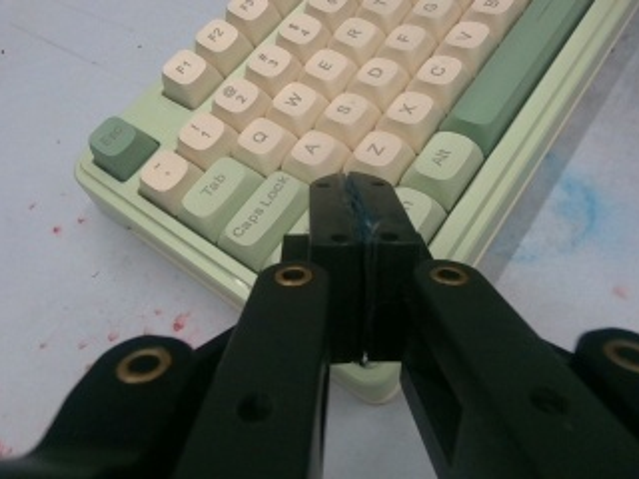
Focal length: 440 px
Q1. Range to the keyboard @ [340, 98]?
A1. The range from the camera to the keyboard @ [340, 98] is 15 cm.

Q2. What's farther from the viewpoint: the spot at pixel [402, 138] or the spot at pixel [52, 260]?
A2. Comparing the spot at pixel [52, 260] and the spot at pixel [402, 138], the more distant object is the spot at pixel [52, 260].

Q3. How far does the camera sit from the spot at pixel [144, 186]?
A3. The spot at pixel [144, 186] sits 15 cm from the camera.

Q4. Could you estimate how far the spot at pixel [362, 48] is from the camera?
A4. From the lens, the spot at pixel [362, 48] is about 16 cm away.

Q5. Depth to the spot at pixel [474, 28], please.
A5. The spot at pixel [474, 28] has a depth from the camera of 15 cm.

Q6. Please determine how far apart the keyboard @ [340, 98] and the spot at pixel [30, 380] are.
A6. As the crow flies, the keyboard @ [340, 98] to the spot at pixel [30, 380] is 15 cm.

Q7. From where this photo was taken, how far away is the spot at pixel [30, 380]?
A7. The spot at pixel [30, 380] has a depth from the camera of 16 cm.

